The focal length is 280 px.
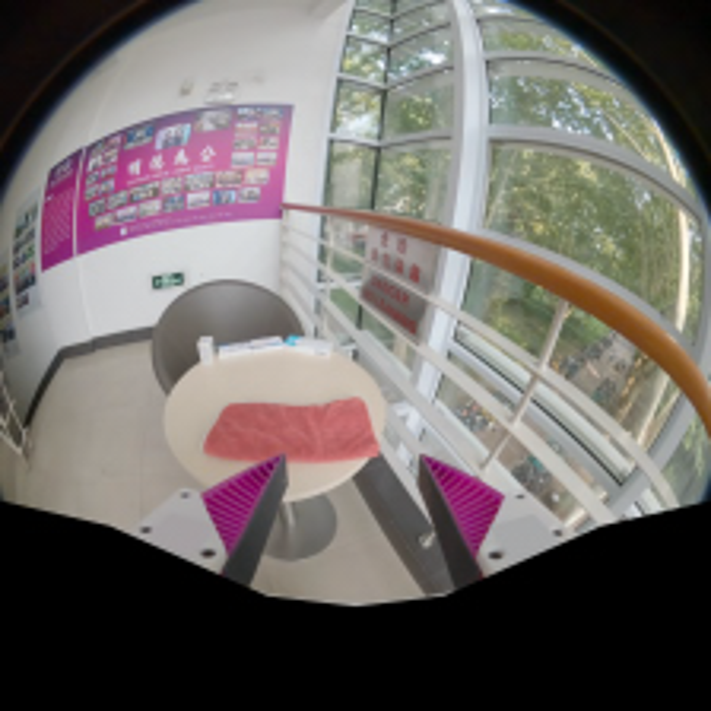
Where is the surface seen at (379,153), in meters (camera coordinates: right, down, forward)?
(0.248, -2.129, 2.377)

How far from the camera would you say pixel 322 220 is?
8.511ft

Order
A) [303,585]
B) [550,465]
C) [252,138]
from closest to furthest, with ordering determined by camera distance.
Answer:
1. [550,465]
2. [303,585]
3. [252,138]

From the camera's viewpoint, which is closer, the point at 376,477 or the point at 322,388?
the point at 322,388

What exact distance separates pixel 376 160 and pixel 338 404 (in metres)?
2.792

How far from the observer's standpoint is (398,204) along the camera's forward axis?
234.3 centimetres

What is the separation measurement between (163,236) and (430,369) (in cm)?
257.9

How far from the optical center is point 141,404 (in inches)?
59.96

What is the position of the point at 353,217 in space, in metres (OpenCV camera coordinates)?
(-0.008, -0.544, 1.011)

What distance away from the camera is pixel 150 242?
1817 mm

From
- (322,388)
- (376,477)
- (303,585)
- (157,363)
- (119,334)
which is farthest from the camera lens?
(119,334)

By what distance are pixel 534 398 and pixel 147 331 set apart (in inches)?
130.54

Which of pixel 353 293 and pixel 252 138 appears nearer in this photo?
pixel 353 293

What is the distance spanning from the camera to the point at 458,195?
1.388 meters

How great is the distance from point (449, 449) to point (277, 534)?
1.673m

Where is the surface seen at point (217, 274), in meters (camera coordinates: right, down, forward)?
(-1.298, -0.750, 2.301)

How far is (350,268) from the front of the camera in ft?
9.888

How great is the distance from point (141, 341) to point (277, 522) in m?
2.336

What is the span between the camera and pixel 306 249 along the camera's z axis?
2.530m

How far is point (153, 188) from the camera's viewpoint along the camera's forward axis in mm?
1549

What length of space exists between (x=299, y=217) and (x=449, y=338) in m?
1.701

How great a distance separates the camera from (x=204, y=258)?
2.164 m

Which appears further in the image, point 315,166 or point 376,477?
point 315,166
